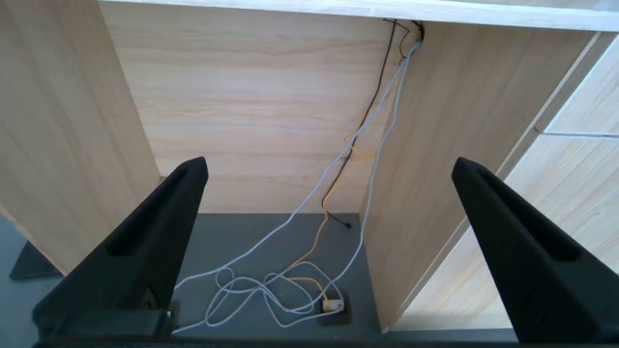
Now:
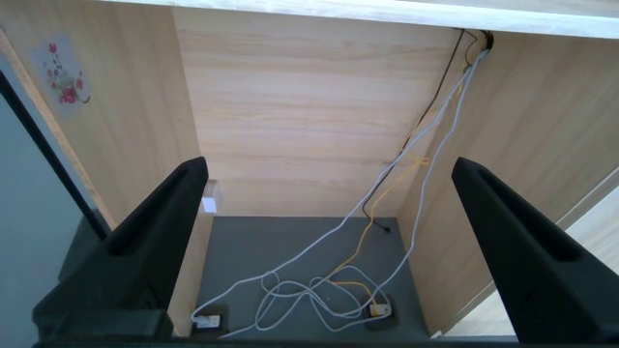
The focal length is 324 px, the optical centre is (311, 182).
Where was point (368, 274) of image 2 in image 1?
[323, 269]
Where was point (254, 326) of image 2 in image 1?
[204, 322]
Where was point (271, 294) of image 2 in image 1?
[224, 290]
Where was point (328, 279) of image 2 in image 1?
[283, 275]
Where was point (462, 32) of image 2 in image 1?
[394, 24]
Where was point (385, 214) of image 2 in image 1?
[345, 209]
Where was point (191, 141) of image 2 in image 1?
[136, 137]
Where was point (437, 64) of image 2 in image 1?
[375, 57]
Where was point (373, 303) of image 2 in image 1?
[325, 298]
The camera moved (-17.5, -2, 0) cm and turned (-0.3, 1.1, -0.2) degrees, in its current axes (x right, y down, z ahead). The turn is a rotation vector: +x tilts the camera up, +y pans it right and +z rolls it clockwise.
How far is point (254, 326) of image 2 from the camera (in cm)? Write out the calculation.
In image 1: (204, 322)
Lens distortion: small
Corrected for the turn = (204, 322) rotated by (0.3, -1.1, 0.2) degrees = (197, 321)
Shift in x = 197 - 254 = -57 px
Pixels from centre = 197 - 311 = -114 px
Depth = (focal length * move right - pixels from centre * move ahead) / shift = (324 * (-17.5) - (-114) * 0) / (-57) = (-5670 - 0) / (-57) = -5670 / (-57) = 99.5 cm
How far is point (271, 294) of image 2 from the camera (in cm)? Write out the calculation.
In image 1: (224, 290)
Lens distortion: small
Corrected for the turn = (224, 290) rotated by (0.3, -1.1, 0.2) degrees = (217, 288)
Shift in x = 217 - 271 = -54 px
Pixels from centre = 217 - 311 = -94 px
Depth = (focal length * move right - pixels from centre * move ahead) / shift = (324 * (-17.5) - (-94) * 0) / (-54) = (-5670 - 0) / (-54) = -5670 / (-54) = 105.0 cm
